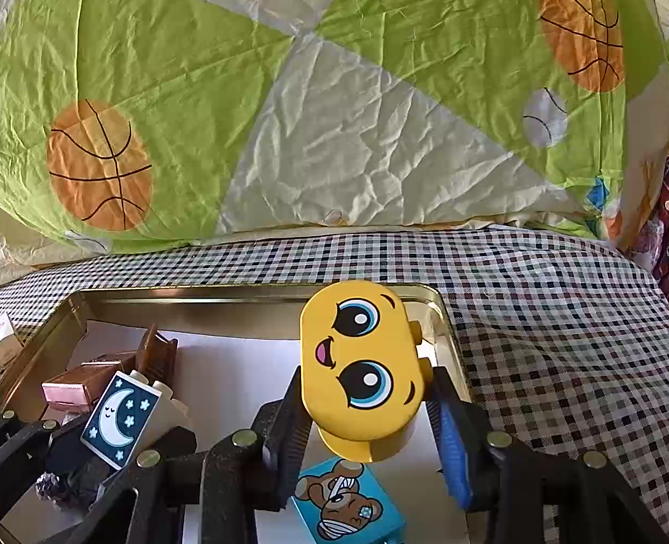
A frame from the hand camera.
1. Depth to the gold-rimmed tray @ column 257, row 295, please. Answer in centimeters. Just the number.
20.4
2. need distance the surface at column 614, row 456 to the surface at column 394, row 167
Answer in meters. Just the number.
0.296
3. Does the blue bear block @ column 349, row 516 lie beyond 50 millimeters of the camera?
Yep.
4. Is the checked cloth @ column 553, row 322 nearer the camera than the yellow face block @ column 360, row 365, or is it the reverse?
yellow face block
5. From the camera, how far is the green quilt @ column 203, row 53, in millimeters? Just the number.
237
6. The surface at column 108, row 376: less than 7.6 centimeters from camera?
Nope.
